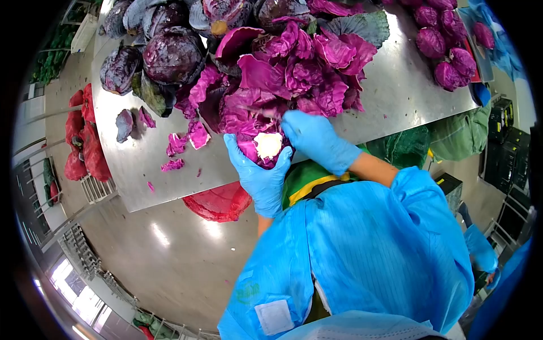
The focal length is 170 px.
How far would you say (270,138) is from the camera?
296 mm

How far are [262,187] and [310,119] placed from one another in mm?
145

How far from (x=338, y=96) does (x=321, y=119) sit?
0.10 metres

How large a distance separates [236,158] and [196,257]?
1.85 meters

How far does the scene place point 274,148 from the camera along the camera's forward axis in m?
0.30

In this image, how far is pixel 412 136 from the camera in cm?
79.7

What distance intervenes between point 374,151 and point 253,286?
1.13m

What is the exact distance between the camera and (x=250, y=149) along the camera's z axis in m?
0.31

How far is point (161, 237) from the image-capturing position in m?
1.53

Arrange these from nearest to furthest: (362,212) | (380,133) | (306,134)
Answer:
1. (362,212)
2. (306,134)
3. (380,133)

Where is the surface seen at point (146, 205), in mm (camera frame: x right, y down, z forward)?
(-483, 143, 500)

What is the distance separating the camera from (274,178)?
30.6 centimetres

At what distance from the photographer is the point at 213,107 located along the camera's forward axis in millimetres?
373

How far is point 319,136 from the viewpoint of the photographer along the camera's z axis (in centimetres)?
28.4

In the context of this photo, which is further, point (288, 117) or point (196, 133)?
point (196, 133)

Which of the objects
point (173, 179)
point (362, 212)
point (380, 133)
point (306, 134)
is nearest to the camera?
point (362, 212)

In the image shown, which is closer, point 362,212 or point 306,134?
point 362,212

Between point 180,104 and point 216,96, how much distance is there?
11.1 centimetres

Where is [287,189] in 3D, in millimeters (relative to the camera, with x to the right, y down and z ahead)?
(26, 55, 418)

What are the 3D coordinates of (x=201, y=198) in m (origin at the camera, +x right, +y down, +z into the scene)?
(-0.637, 0.273, 1.372)

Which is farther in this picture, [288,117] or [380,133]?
[380,133]

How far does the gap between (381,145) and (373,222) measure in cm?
95.3

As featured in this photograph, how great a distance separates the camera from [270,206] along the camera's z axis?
0.32 metres
